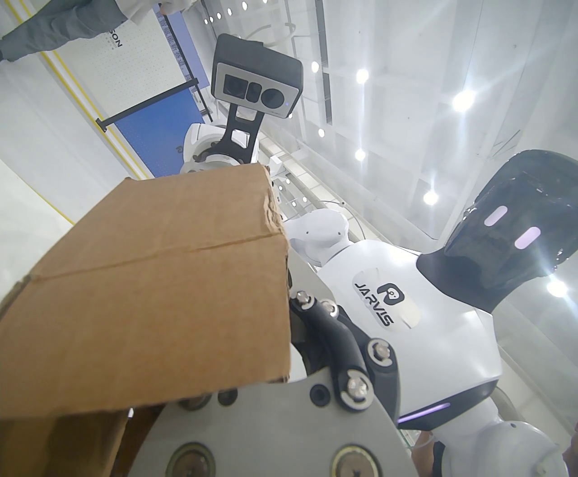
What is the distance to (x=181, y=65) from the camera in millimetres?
2120

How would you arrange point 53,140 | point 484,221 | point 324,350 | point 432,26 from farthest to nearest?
point 432,26
point 53,140
point 484,221
point 324,350

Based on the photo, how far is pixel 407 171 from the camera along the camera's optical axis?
4171 millimetres

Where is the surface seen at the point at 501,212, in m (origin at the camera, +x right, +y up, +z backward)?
(0.337, 0.046, -0.301)

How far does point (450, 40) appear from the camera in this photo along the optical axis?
2.69m

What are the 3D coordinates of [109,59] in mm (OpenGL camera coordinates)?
(-1640, 1791, -1935)

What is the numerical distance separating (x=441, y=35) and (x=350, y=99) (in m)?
1.92

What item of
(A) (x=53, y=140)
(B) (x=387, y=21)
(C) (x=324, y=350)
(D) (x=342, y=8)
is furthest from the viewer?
(D) (x=342, y=8)

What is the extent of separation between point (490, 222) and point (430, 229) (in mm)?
4863

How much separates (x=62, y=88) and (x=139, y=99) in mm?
688

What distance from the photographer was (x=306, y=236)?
0.50 metres

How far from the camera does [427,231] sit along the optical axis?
4330mm

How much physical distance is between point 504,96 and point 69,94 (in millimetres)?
5129

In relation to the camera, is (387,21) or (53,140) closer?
(53,140)

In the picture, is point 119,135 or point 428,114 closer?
point 119,135

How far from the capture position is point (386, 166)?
4515mm

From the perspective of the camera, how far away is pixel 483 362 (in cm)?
25.7

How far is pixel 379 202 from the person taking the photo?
16.326 feet

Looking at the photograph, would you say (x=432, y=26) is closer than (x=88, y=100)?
No

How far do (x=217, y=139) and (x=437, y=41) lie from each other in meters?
4.45

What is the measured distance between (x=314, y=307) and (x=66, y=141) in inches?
96.09

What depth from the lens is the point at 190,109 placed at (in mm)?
2372

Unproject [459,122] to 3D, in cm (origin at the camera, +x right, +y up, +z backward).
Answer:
(280.9, 184.9, -312.2)
